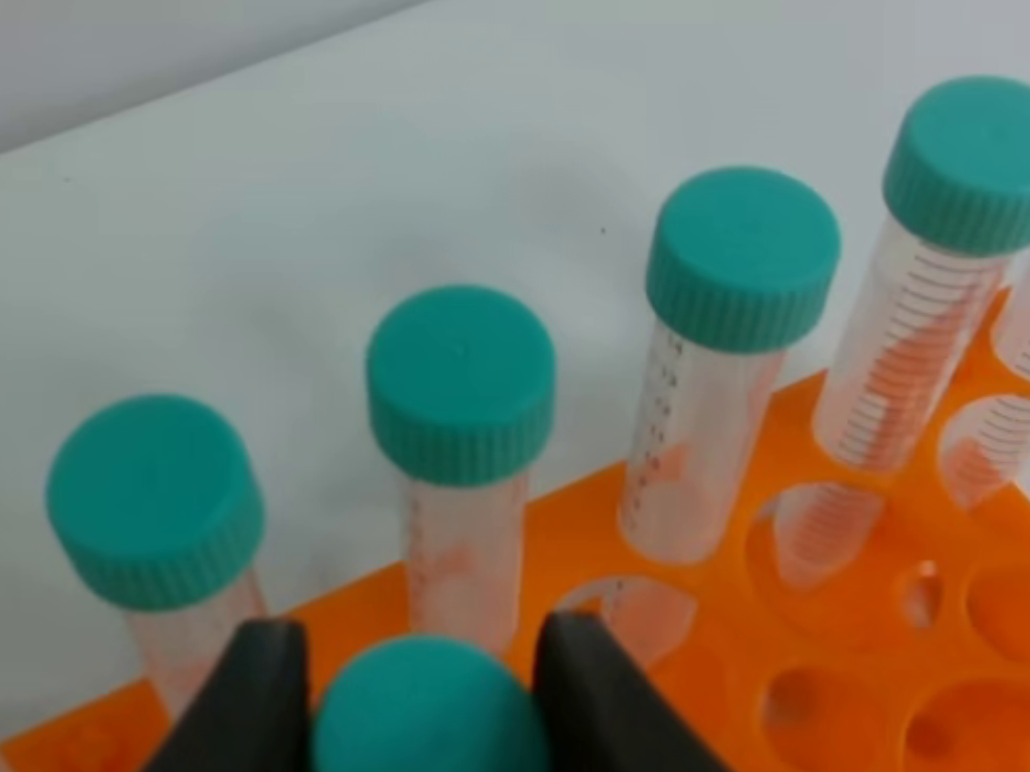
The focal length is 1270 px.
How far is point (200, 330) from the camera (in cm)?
30.1
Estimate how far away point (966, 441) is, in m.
0.23
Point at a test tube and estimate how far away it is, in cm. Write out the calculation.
Location: (426, 762)
Edge pixels: (309, 765), (548, 765)
Span in pixels = 548 − 309 = 239 px
Physical span ≈ 1.9 cm
Distance from the camera = focal length × physical span / span in pixels = 1270 × 1.9 / 239 = 10.1 cm
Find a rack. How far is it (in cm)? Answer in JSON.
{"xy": [880, 663], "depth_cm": 19.7}
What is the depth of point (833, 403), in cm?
20.2
